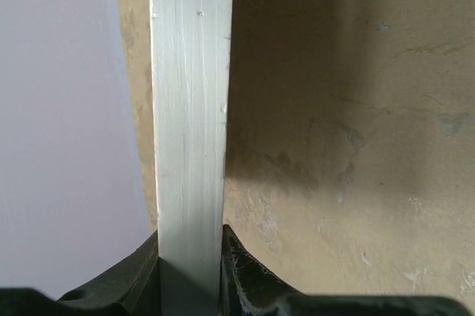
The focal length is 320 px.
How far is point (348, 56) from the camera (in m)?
0.260
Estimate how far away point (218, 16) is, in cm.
8.0
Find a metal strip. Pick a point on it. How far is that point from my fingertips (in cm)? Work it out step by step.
Where the fingertips would meet: at (196, 233), depth: about 14.8 cm
Metal strip: at (189, 17), depth: about 8.1 cm
Forward = object depth - fingertip depth = 8.1 - 14.8 = -6.7 cm
Right of the fingertips: about 0.2 cm
Down from the fingertips: about -6.5 cm
Distance = sqrt(forward^2 + right^2 + down^2) = sqrt((-6.7)^2 + 0.2^2 + (-6.5)^2) = 9.3 cm
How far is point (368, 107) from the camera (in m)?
0.255
